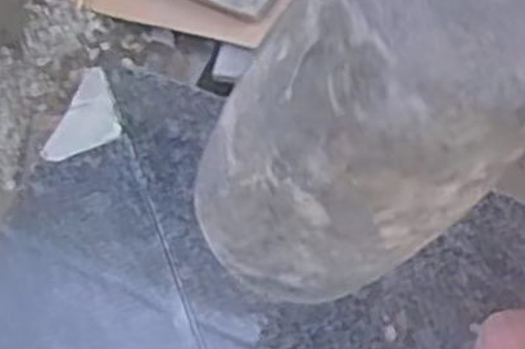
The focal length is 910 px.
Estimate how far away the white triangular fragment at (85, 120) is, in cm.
34.9
